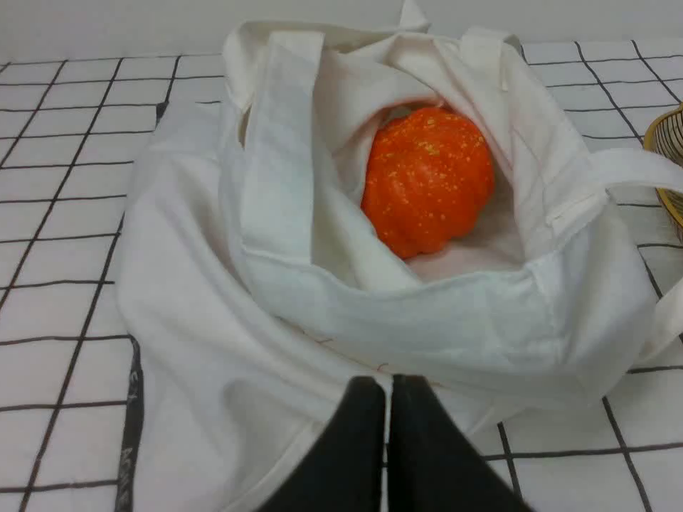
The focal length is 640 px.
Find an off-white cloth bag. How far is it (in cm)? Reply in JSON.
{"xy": [521, 315], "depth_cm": 21.0}
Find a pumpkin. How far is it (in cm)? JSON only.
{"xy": [430, 175], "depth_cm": 30.5}
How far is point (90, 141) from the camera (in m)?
0.438
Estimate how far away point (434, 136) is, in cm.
31.3
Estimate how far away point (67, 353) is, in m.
0.303
